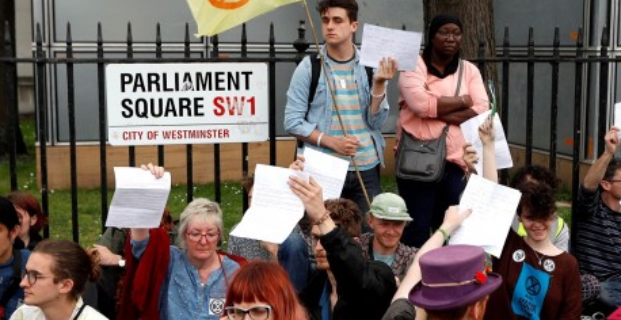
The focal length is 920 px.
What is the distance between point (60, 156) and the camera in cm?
1084

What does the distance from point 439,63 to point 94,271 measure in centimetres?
259

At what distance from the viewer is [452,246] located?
3.74 metres

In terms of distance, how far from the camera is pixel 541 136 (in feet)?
35.2

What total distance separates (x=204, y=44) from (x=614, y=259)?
658 cm

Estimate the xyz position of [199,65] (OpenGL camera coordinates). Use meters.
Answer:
(-0.66, 0.57, -5.55)

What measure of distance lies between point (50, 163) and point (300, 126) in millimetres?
6079

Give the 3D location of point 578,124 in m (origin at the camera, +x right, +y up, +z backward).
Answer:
(1.75, 0.24, -6.03)

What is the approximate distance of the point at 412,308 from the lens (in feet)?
12.1

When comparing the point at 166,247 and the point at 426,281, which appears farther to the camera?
the point at 166,247

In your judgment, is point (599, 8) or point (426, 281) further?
point (599, 8)

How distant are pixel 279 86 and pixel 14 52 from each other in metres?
5.74

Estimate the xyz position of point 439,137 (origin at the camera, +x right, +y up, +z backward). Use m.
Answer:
(0.81, 0.14, -5.77)

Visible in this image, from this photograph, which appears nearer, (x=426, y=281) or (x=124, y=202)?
(x=426, y=281)

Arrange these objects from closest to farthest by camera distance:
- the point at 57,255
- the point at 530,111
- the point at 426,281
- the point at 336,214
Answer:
the point at 426,281
the point at 57,255
the point at 336,214
the point at 530,111

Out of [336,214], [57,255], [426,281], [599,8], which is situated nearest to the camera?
[426,281]

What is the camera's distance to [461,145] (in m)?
5.82

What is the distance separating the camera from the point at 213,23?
16.8 feet

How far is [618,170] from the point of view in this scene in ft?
18.1

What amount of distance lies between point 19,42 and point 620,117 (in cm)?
1770

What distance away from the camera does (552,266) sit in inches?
181

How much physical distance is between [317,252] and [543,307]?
116 cm

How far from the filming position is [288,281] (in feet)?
11.6
